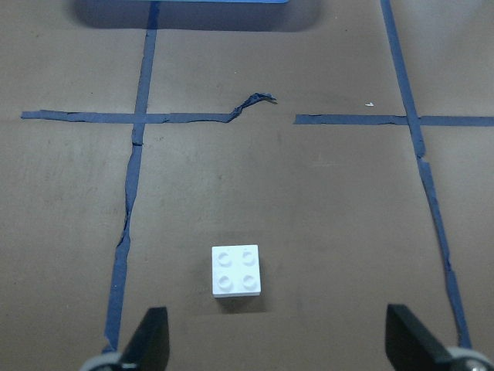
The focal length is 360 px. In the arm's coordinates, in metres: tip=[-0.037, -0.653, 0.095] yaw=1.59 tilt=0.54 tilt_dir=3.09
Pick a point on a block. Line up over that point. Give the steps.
Block: at (235, 263)
Where the gripper would land: (261, 331)
Error right in the picture ≈ -0.018 m
Error up in the picture ≈ 0.041 m
Picture right, in the arm's axes = (cos(yaw), sin(yaw)) = (cos(1.59), sin(1.59)) = (-0.019, 1.000)
Picture up, in the arm's axes = (-sin(yaw), cos(yaw)) = (-1.000, -0.019)
Move = error right × picture right + error up × picture up = -0.018 × (-0.019, 1.000) + 0.041 × (-1.000, -0.019) = (-0.041, -0.019) m
New position = tip + move = (-0.037, -0.653) + (-0.041, -0.019) = (-0.078, -0.672) m
Length of the move = √((-0.041)² + (-0.019)²) = 0.045 m
Lined up before moving (within 0.02 m)? 0.045 ≥ 0.02, so no
